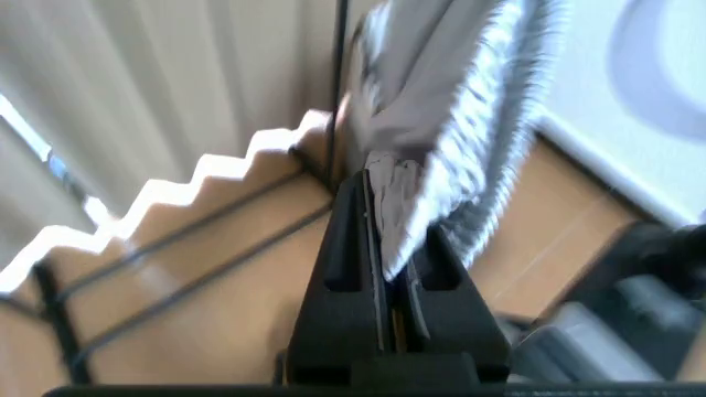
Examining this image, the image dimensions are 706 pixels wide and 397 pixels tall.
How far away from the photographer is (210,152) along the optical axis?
1.04 metres

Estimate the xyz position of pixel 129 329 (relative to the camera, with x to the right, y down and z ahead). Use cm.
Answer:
(-50.8, 30.8, 83.5)

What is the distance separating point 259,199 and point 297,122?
0.28 m

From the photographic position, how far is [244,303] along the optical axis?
2.941 feet

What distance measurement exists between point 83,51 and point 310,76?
54.0 centimetres

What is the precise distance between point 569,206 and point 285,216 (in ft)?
3.08

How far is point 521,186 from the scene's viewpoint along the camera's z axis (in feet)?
4.03

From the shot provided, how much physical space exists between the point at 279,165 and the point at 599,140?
42.88 inches

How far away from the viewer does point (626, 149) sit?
1.17 metres

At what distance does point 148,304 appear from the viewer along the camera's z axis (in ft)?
2.86

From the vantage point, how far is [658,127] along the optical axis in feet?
3.50

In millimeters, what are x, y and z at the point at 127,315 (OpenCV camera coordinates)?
(-525, 283, 854)

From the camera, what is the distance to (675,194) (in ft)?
3.61

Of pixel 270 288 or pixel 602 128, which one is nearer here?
pixel 270 288

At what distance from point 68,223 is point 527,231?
1276 millimetres

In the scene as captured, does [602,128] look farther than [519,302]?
Yes

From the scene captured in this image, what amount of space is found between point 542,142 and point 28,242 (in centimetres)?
161.4

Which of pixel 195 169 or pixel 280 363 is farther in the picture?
pixel 195 169

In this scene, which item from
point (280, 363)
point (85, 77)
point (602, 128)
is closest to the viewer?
point (85, 77)

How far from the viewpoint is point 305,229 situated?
3.375 feet

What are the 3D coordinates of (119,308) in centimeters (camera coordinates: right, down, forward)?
(-54.8, 26.7, 86.2)

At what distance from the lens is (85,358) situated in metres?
0.78

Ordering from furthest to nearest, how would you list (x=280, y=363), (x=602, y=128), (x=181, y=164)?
(x=602, y=128), (x=181, y=164), (x=280, y=363)
